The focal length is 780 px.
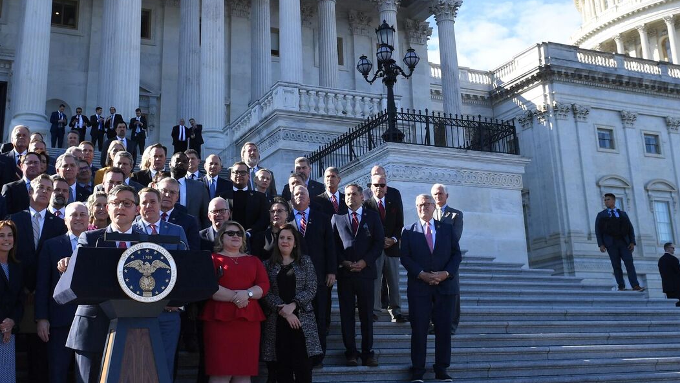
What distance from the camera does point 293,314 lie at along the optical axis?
284 inches

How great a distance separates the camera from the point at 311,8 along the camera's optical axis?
34.0 metres

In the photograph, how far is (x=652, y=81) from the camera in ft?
137

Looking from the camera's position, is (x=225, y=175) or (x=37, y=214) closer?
(x=37, y=214)

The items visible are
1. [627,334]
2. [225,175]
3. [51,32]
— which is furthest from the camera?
[51,32]

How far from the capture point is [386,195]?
10.3m

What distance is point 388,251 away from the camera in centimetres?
1022

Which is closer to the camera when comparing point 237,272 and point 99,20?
point 237,272

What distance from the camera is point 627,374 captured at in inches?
397

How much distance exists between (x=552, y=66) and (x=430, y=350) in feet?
104

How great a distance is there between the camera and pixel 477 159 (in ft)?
58.7

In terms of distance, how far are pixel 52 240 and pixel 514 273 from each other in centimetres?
1099

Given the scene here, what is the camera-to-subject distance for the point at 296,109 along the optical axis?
74.7ft

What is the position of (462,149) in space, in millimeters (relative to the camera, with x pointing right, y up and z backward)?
(2772, 951, -17784)

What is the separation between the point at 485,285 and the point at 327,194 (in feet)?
17.1

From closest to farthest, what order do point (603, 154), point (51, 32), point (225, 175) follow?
point (225, 175) < point (51, 32) < point (603, 154)

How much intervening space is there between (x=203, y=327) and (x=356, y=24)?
29.4 m

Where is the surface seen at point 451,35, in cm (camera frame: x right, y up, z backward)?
(485, 679, -3402)

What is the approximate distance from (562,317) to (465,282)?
84.4 inches

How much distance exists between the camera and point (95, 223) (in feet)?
21.5

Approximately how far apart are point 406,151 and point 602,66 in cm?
2771

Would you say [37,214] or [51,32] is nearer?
[37,214]

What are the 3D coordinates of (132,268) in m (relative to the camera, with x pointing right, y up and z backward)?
(-1.27, -0.47, -4.72)
